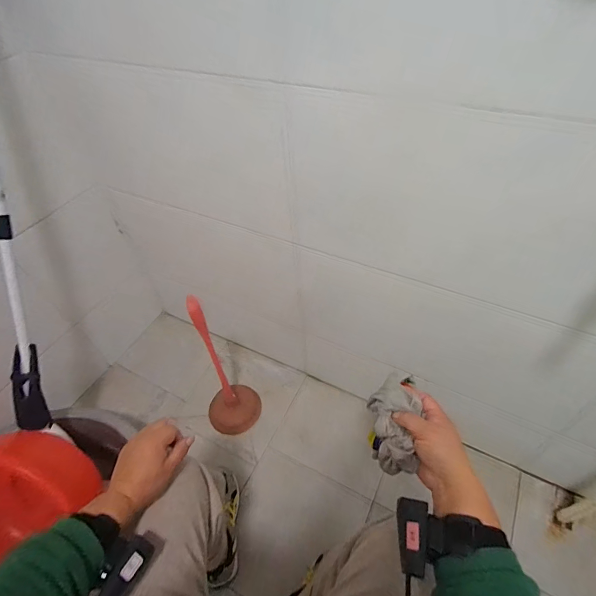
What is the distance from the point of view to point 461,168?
54.3 cm

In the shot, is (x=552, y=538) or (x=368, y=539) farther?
(x=552, y=538)

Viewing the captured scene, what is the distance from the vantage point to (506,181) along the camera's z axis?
20.44 inches

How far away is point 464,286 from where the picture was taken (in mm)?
660

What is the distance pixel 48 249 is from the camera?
0.881 metres

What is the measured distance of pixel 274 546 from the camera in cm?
83.6

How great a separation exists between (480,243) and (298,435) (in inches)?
26.27

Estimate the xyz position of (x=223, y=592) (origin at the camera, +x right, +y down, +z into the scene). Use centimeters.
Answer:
(-15.3, 60.9, 76.1)

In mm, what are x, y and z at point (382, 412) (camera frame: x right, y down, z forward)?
(111, 150, 482)

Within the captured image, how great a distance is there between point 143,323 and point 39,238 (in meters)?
0.419

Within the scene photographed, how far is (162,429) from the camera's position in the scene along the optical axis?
1.644 ft

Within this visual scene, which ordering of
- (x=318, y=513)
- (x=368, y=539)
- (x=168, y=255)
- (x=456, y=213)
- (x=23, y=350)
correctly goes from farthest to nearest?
(x=168, y=255) > (x=318, y=513) > (x=23, y=350) > (x=456, y=213) > (x=368, y=539)

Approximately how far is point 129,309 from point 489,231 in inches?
39.96

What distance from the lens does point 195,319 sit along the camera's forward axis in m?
0.743

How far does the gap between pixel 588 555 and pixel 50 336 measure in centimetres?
135.2

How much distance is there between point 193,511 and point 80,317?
72.8cm

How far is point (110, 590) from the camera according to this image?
1.282 feet

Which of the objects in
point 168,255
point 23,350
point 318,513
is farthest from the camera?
point 168,255

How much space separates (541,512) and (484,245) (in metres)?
0.657

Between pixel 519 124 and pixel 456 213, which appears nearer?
pixel 519 124

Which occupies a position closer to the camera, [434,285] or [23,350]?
[434,285]

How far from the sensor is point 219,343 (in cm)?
119.7

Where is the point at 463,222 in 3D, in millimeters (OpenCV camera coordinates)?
(267, -121, 593)
